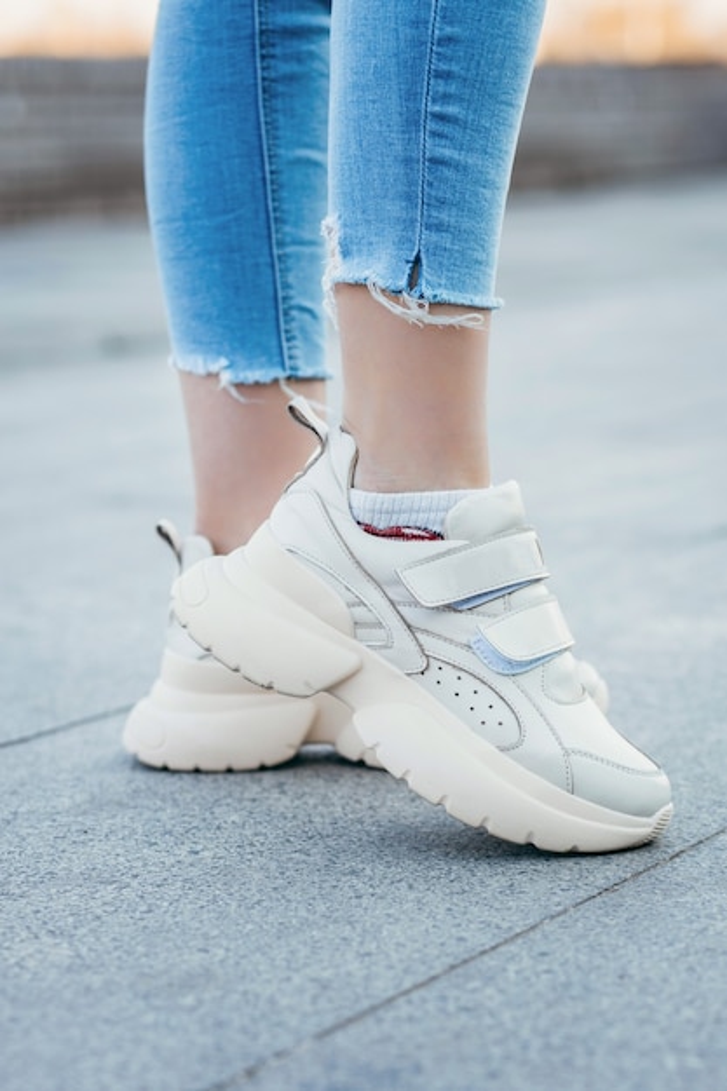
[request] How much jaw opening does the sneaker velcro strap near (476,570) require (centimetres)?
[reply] Just about 2.7 centimetres.
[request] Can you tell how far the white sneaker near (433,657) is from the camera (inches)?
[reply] About 49.2 inches.
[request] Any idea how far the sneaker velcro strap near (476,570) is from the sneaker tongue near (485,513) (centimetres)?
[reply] 2.9 centimetres
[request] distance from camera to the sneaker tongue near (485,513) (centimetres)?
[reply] 124.0 centimetres, roughly.
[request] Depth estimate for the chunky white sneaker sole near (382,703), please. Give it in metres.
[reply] 1.255 metres or so.
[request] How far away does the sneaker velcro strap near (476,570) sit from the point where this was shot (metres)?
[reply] The camera is 1.237 metres from the sneaker velcro strap near (476,570).
